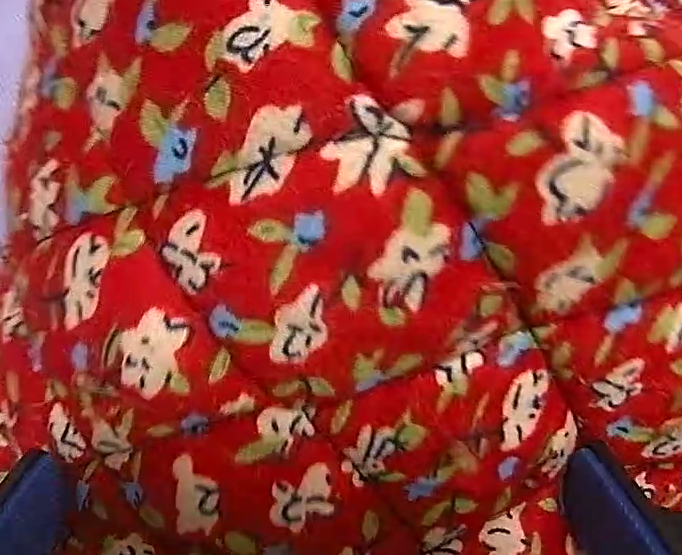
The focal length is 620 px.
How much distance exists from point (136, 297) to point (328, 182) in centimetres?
3.5

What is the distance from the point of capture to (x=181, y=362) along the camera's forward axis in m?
0.093

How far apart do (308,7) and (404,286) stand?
0.045 metres

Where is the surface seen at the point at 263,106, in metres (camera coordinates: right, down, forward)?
(-0.011, -0.026, 0.090)

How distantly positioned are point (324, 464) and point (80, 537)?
0.050 metres

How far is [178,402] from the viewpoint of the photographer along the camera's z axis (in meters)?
0.093

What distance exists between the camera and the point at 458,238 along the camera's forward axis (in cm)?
9.2

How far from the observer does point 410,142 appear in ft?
0.295

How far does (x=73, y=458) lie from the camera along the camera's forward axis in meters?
0.100

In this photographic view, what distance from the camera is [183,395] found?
0.093 m

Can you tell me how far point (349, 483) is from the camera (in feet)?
0.313

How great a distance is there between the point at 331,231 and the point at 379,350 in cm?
1.9

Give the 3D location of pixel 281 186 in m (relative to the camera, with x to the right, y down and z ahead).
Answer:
(-0.009, -0.013, 0.090)

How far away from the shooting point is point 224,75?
0.294 ft

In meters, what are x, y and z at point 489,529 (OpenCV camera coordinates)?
(0.026, 0.044, 0.101)

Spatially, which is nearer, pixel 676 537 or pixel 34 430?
pixel 676 537

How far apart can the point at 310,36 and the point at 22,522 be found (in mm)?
91

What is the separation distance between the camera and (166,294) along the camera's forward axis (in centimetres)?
9.3

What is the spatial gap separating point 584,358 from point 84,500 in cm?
9.2
